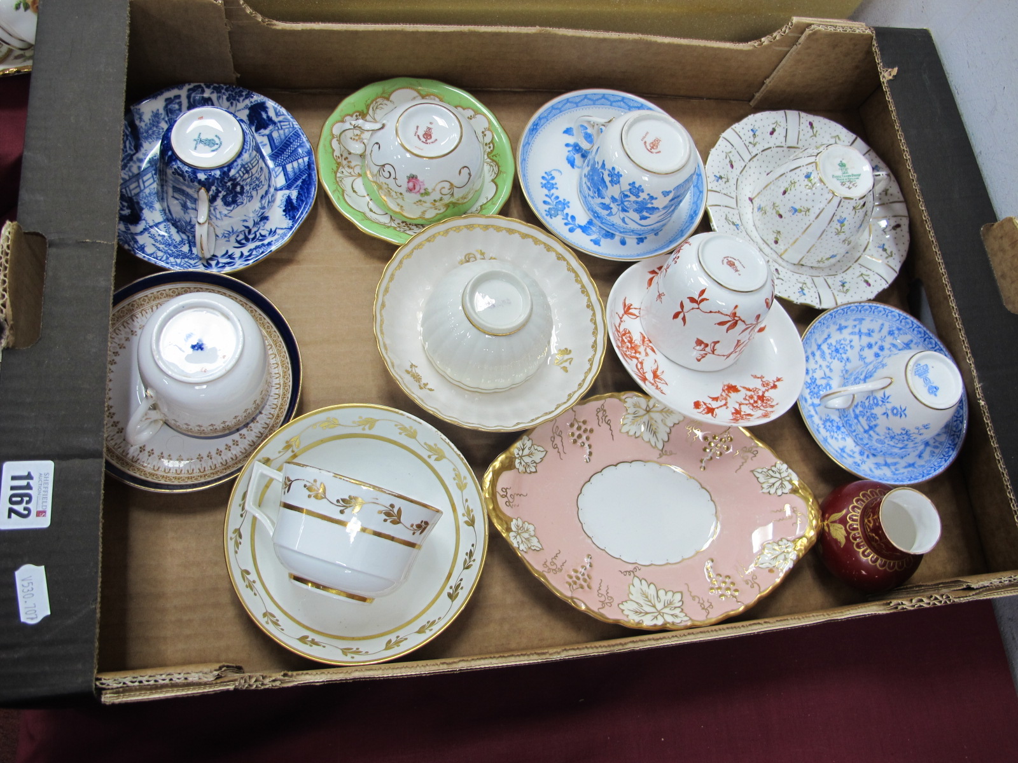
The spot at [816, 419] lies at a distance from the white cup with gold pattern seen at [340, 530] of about 351 mm.
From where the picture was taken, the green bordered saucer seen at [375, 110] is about 637 mm away.
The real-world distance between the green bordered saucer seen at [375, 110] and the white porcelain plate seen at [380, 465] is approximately 263 mm.
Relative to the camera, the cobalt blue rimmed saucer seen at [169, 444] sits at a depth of 546 mm.
